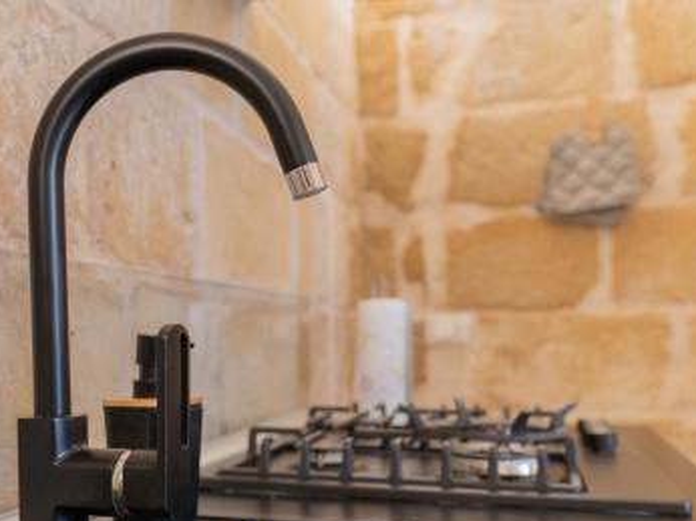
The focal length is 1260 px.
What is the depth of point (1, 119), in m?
0.994
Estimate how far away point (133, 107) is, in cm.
121.2
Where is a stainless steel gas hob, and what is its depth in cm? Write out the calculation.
Position in the image: (443, 461)
Opposite edges: (210, 469), (688, 501)
Size in the image = √((688 − 210)² + (501 − 469)²) = 479 px
True size ≈ 46.0 cm
Distance = focal length × true size ÷ size in the image = 1260 × 46.0 ÷ 479 = 121.0 cm
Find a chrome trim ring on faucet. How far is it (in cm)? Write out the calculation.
Position in the image: (119, 483)
Opposite edges: (119, 515), (121, 451)
Size in the image = √((121 − 119)² + (515 − 451)²) = 64 px
True size ≈ 4.1 cm
Distance = focal length × true size ÷ size in the image = 1260 × 4.1 ÷ 64 = 80.7 cm
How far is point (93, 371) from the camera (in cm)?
112.9
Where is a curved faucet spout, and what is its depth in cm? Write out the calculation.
Position in the image: (57, 157)
Opposite edges: (37, 415), (230, 49)
Size in the image = √((230 − 37)² + (415 − 49)²) = 414 px
True size ≈ 27.7 cm
Distance = focal length × true size ÷ size in the image = 1260 × 27.7 ÷ 414 = 84.3 cm
